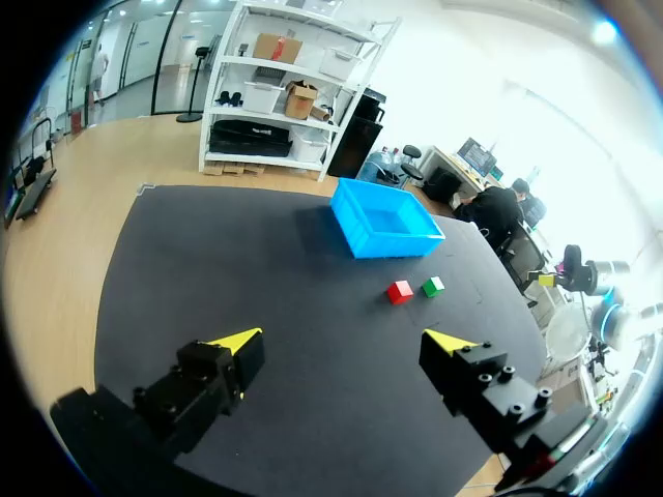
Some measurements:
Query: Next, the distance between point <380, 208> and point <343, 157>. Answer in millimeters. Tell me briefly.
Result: ~1686mm
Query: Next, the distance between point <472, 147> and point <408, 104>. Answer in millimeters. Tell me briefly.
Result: ~1172mm
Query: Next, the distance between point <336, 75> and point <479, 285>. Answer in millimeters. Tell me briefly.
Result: ~1604mm
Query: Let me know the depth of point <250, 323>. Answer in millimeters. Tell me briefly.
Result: It's 251mm away.
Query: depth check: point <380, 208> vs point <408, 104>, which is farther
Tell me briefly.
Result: Point <408, 104> sits farther back.
